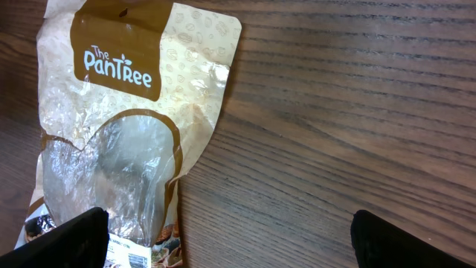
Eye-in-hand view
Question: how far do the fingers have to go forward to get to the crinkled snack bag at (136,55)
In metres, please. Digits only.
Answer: 0.09

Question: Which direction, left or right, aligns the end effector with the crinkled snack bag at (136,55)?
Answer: left

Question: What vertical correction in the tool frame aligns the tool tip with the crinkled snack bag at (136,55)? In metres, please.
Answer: up: 0.05

